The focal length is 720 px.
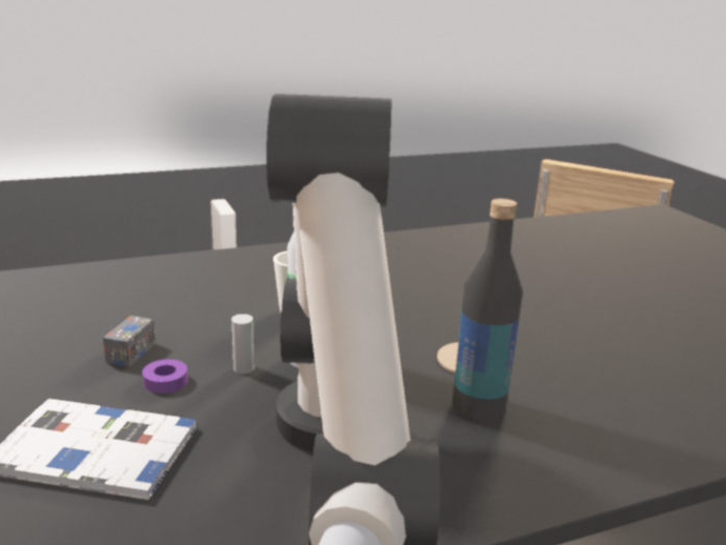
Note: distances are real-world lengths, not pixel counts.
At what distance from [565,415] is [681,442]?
151mm

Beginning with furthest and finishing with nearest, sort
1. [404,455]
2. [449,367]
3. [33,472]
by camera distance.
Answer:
[449,367]
[33,472]
[404,455]

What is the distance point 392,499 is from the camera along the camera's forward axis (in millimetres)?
642

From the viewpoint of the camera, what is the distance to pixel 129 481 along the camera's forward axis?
0.823 metres

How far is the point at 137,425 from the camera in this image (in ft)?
3.026

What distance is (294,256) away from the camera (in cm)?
103.4

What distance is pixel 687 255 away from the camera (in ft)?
5.314

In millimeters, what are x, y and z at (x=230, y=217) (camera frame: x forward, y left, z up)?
(2648, 482, 202)

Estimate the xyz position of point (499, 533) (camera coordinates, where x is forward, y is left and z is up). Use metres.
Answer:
(0.787, -0.149, -0.286)

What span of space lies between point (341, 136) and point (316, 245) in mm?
105

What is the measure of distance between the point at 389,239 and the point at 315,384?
0.776 meters

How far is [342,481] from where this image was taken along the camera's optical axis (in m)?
0.648

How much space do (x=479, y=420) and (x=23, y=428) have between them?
23.19 inches

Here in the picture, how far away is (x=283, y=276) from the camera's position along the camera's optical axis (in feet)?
3.999

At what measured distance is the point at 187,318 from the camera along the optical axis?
1.236 metres

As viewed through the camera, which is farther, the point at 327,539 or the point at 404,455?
the point at 404,455

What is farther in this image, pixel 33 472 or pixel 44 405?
pixel 44 405
